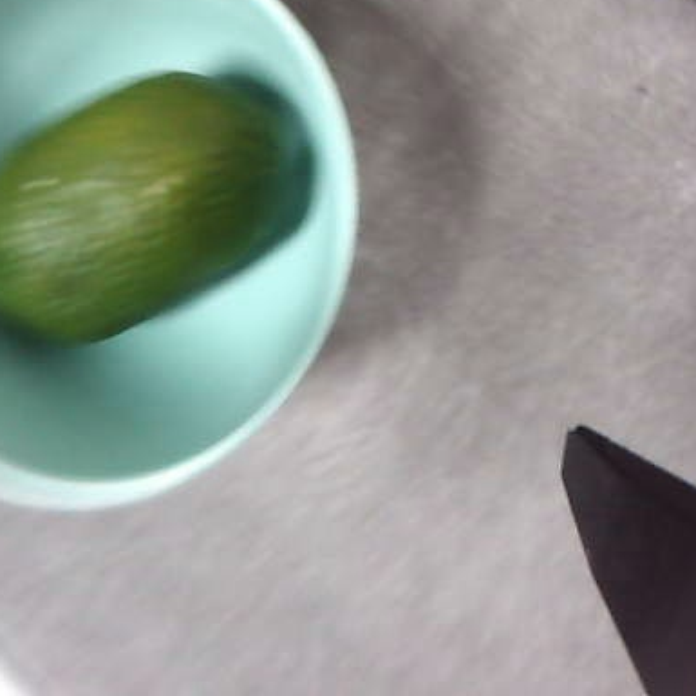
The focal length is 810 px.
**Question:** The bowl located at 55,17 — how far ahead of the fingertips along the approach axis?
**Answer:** about 0.102m

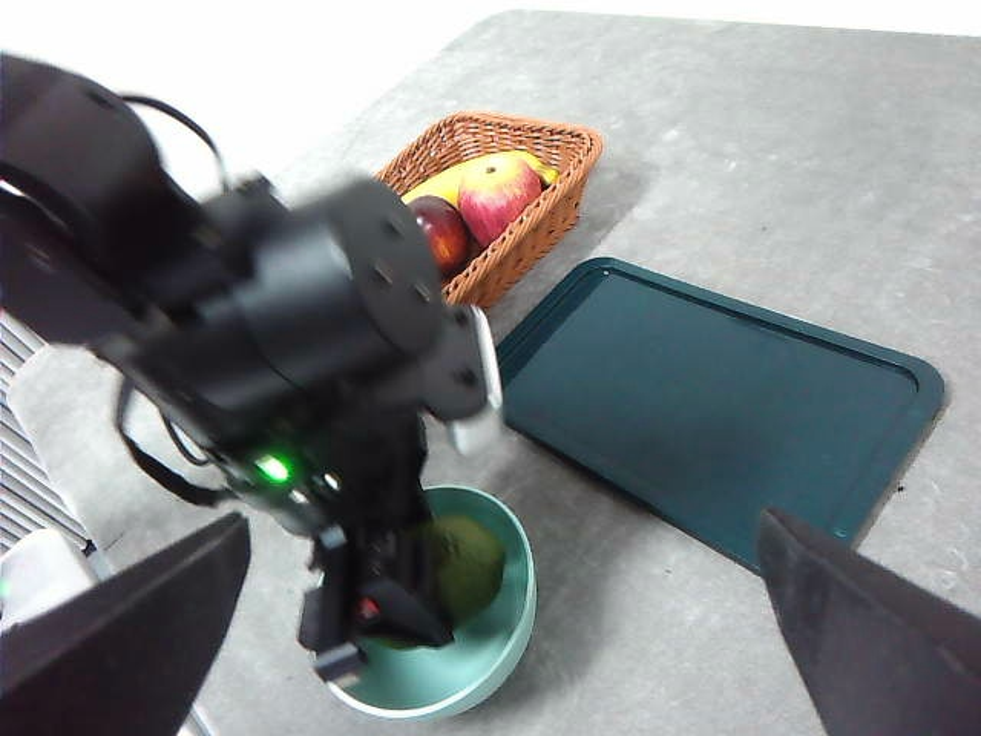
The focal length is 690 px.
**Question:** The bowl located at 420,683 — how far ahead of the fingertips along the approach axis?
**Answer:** about 0.171m

